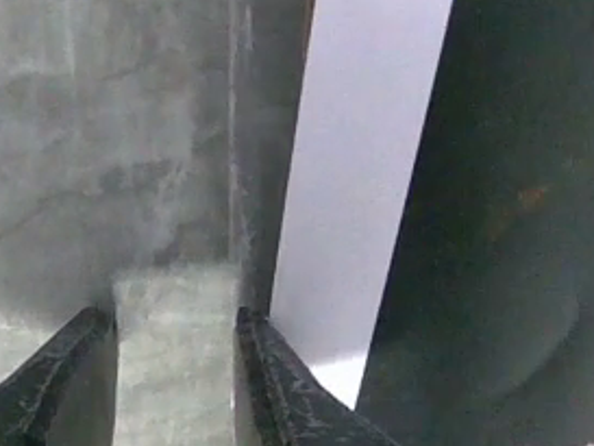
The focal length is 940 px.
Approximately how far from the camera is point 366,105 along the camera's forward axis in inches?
5.06

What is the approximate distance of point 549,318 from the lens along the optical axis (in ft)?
0.517

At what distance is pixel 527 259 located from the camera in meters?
0.149

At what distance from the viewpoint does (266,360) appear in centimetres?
11.5

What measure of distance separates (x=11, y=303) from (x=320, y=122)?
0.184 ft

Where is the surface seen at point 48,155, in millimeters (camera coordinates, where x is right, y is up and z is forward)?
(-35, 9, 128)

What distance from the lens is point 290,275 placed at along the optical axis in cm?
14.6

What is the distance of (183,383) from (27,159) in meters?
0.051

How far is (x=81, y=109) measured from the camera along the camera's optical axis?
0.411 ft

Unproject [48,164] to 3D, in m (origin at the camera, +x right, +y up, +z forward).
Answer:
(-0.035, 0.008, 0.129)

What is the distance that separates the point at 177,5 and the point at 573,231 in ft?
0.228

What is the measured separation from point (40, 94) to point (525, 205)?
0.236ft

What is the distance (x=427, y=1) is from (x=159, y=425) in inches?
3.47

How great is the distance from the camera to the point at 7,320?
0.145 metres

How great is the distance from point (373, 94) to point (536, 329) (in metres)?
0.055

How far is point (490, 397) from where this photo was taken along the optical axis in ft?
0.550

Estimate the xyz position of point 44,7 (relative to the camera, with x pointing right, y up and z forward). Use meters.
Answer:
(-0.032, 0.027, 0.116)

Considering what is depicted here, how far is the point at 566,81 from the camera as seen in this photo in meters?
0.129
